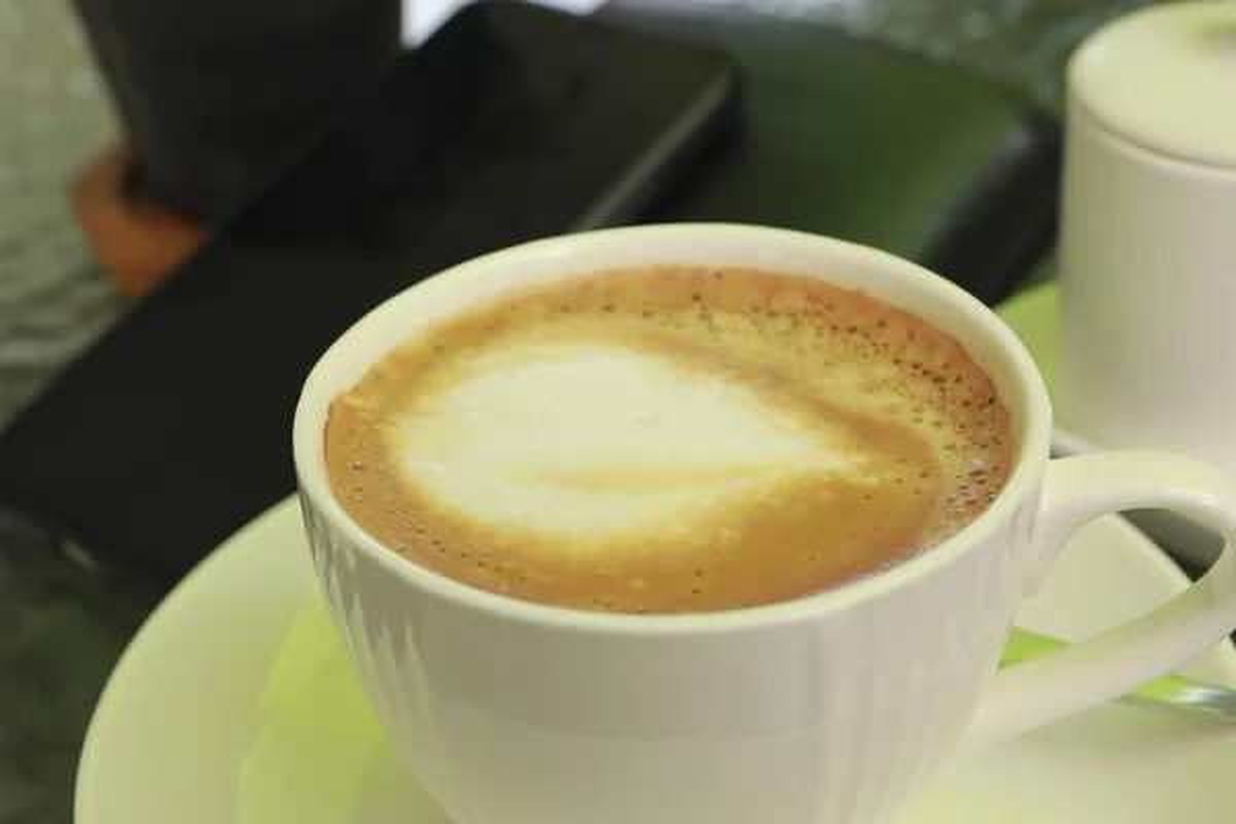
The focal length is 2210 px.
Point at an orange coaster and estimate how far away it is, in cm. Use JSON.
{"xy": [128, 225], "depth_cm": 43.0}
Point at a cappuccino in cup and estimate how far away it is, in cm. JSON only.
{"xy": [666, 439], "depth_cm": 26.7}
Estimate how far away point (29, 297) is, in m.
0.414
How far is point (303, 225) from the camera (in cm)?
38.6
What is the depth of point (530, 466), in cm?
26.4
